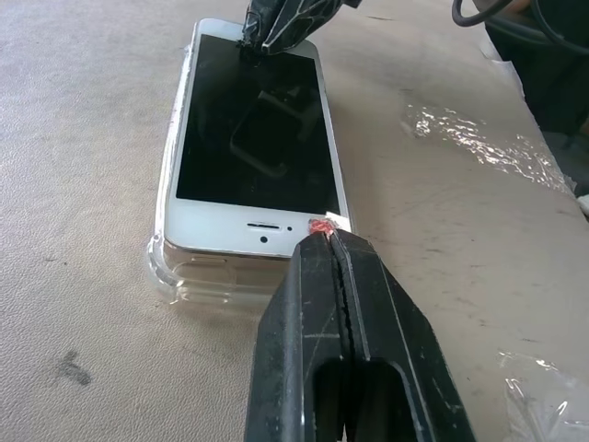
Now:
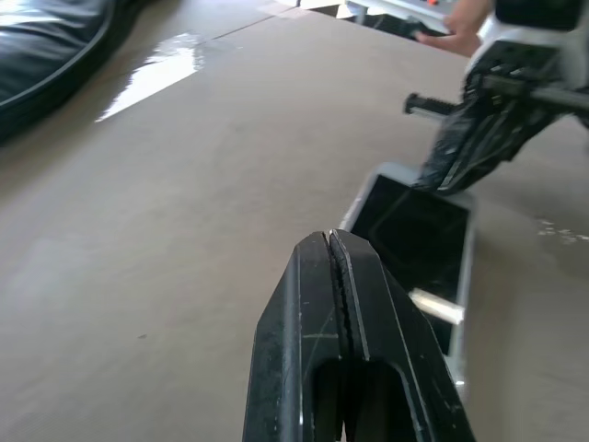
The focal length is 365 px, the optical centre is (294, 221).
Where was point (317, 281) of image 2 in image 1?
on the gripper
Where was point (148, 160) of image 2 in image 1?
out of view
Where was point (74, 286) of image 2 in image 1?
out of view
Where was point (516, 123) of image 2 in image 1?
out of view
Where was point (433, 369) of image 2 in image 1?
on the gripper
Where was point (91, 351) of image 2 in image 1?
out of view
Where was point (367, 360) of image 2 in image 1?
on the gripper
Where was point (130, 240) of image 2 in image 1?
out of view
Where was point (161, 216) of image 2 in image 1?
out of view
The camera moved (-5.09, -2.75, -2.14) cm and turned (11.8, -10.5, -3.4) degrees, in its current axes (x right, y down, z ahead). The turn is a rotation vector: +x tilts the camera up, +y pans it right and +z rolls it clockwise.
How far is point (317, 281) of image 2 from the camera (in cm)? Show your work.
Same point in image 1: it moves with the camera, so can't triangulate
Estimated depth ~ 6.9 cm
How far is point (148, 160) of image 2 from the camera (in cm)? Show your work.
Same point in image 1: out of view, so can't triangulate
Estimated depth ~ 20.9 cm
